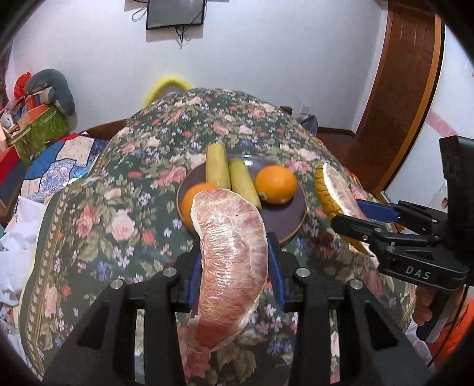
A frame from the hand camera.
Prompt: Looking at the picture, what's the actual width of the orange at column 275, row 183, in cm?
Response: 6.2 cm

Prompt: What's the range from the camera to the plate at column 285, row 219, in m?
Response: 0.250 m

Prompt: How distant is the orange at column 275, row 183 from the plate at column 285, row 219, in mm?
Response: 53 mm

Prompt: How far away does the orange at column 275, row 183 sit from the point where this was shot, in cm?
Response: 24.8 cm

